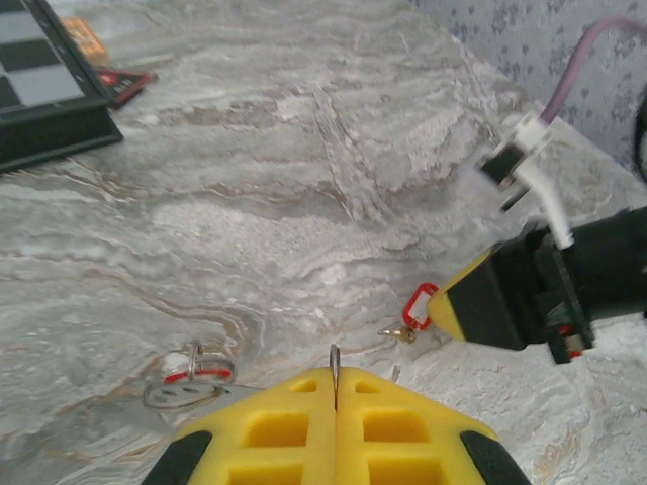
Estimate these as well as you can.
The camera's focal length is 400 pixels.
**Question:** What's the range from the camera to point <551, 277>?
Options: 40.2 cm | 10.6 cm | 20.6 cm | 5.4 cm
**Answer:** 20.6 cm

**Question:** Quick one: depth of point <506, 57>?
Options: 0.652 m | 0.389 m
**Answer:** 0.652 m

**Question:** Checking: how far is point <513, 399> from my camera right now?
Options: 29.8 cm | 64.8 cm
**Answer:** 29.8 cm

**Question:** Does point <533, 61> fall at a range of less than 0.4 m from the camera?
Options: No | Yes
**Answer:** No

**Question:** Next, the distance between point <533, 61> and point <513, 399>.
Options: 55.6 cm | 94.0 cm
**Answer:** 55.6 cm

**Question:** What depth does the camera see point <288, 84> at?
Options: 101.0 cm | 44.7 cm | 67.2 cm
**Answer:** 44.7 cm

